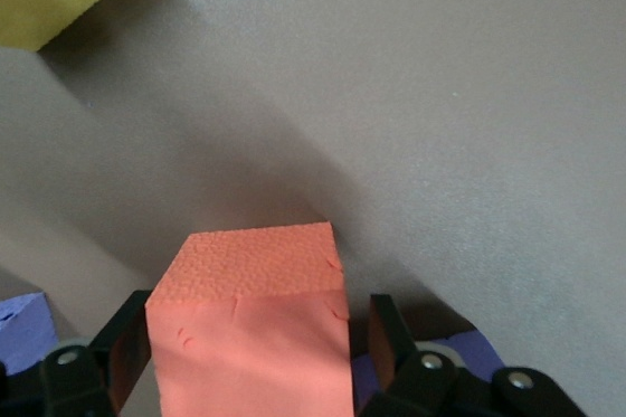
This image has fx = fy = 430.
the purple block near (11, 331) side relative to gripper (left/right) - Left
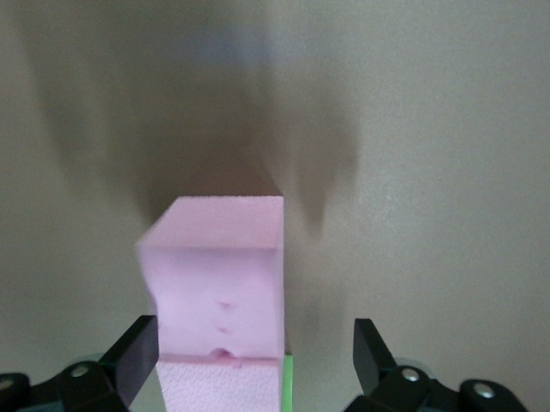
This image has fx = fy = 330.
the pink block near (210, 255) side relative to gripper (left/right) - Left
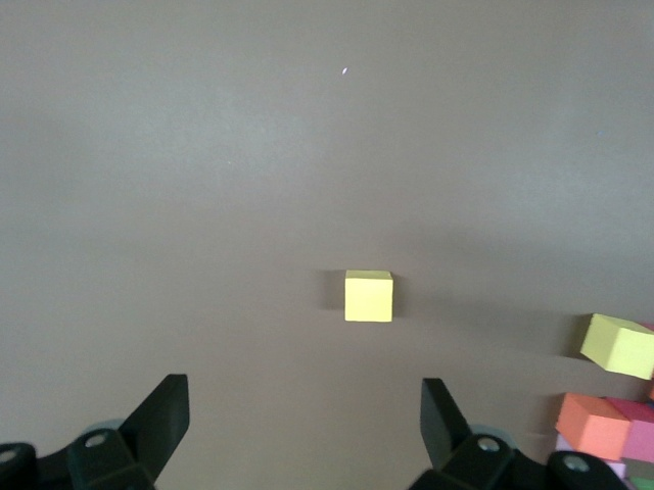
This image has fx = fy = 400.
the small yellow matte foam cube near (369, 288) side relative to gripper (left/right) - Right
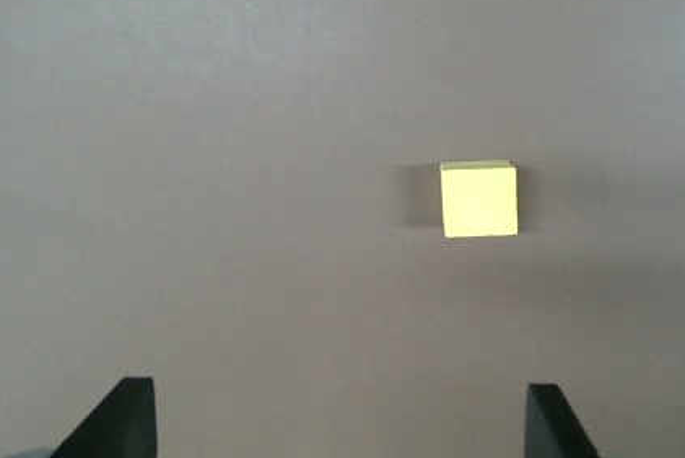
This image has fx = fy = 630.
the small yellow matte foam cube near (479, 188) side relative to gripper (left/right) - Right
